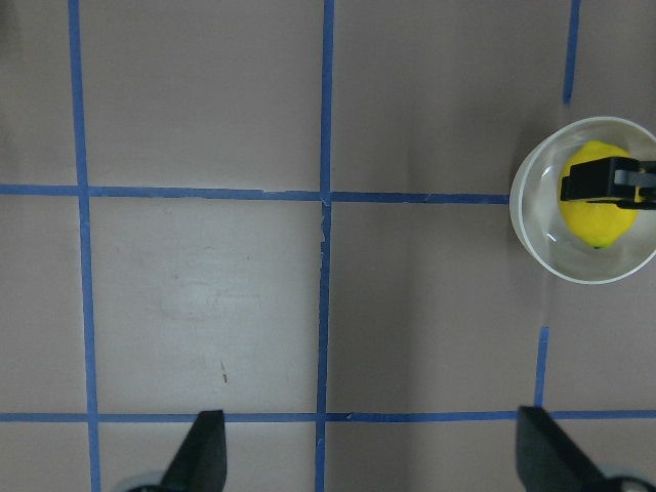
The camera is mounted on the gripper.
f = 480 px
The range from the camera to the surface at (614, 18) is 47 centimetres.
The surface at (478, 106) appears at a camera distance of 48 centimetres.
Going straight from the surface at (209, 172) to the surface at (131, 444) covers 30 centimetres.
Taking depth into account, the surface at (478, 106) and the surface at (364, 53) are 12 centimetres apart.
The camera sees the surface at (209, 172) at a depth of 47 centimetres.
The surface at (432, 271) is at a depth of 50 centimetres.
Straight-line distance, the surface at (412, 377) to the surface at (432, 271): 12 centimetres.
